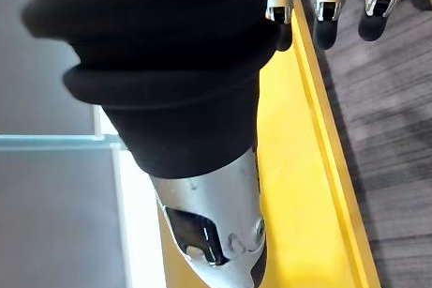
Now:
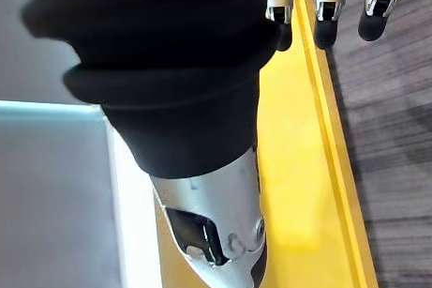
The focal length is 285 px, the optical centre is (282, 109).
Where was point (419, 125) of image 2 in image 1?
[419, 141]
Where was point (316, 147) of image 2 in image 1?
[317, 169]
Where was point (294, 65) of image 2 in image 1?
[291, 83]
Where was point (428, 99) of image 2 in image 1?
[426, 115]
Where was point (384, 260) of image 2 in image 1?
[394, 281]
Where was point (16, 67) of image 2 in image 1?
[21, 98]
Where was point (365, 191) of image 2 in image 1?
[370, 210]
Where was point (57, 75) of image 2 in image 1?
[61, 105]
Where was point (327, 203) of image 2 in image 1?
[331, 225]
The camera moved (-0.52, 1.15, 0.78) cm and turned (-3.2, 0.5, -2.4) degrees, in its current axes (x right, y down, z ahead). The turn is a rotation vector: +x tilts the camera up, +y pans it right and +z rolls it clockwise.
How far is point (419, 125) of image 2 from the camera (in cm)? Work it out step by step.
Same point in image 1: (419, 141)
Lens distortion: small
With the camera's turn undone = (419, 141) rotated by (3.2, -0.5, 2.4) degrees = (414, 130)
Disparity in x = 414 - 419 = -5 px, too small to triangulate
Depth ~ 58.1 cm
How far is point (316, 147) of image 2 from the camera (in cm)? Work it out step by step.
Same point in image 1: (317, 169)
Lens distortion: small
With the camera's turn undone = (317, 169) rotated by (3.2, -0.5, 2.4) degrees = (312, 154)
Disparity in y = 154 - 147 = 7 px, too small to triangulate
Depth ~ 46.0 cm
